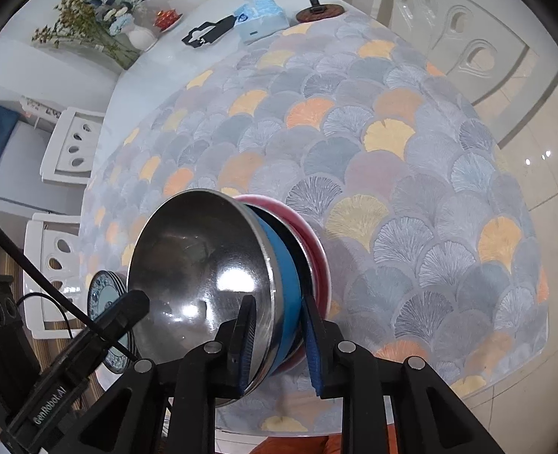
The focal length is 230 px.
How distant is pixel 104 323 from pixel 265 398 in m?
0.177

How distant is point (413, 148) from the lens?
0.609ft

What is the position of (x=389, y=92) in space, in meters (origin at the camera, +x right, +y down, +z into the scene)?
(0.123, -0.151, 0.204)

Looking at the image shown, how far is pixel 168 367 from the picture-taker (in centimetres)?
6.5

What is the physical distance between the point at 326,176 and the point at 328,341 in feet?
0.544

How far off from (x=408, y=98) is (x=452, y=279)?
189 mm

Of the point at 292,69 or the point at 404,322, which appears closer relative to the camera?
the point at 404,322

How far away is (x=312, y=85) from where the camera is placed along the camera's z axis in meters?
0.243

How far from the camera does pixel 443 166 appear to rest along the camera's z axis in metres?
0.171

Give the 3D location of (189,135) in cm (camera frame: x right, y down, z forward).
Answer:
(-13.1, -13.8, 30.8)

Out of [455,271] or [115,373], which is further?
[115,373]

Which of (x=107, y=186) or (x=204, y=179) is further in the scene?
(x=107, y=186)

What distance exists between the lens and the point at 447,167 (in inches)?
6.64

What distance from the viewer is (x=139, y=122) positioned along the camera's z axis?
0.419 meters

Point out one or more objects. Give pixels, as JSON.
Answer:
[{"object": "red bowl", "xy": [314, 252]}]

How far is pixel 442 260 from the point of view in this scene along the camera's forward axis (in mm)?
158

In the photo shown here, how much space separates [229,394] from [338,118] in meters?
0.248

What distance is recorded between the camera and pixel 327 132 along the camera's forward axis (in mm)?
223
